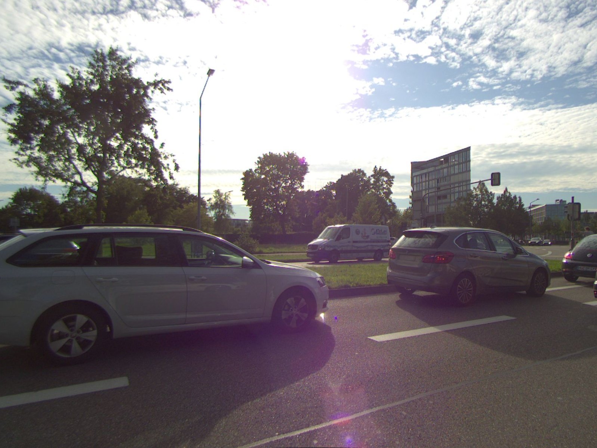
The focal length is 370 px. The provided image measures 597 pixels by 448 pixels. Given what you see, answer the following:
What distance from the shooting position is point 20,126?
56.8 feet

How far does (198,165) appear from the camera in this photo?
2241 centimetres

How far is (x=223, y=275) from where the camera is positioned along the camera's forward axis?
4.83 metres

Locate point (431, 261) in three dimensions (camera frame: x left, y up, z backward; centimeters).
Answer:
(-261, -72, -705)

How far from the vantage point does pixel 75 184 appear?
848 inches

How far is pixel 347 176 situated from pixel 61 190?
61.4 meters

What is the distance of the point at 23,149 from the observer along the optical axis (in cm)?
2002

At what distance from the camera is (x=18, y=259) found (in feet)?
13.2

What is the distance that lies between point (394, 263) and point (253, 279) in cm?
385

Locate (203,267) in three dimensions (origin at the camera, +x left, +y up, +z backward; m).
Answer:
(1.21, -0.53, -4.77)

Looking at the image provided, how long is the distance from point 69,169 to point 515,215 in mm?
81833

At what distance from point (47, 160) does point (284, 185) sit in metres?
57.9

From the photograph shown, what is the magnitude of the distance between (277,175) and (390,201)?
962 inches

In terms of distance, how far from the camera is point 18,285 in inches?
153

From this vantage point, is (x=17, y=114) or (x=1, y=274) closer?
(x=1, y=274)

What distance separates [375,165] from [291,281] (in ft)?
246

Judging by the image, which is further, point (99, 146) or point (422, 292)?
point (99, 146)

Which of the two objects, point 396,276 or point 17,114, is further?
point 17,114

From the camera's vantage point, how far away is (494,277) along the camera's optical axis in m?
7.53

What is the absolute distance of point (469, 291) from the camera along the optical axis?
735 centimetres

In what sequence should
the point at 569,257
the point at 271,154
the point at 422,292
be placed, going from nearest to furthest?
the point at 422,292, the point at 569,257, the point at 271,154

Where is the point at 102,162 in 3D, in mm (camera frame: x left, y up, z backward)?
(10160, 3059, -19741)

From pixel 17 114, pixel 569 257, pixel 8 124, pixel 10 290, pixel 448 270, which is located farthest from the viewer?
pixel 8 124
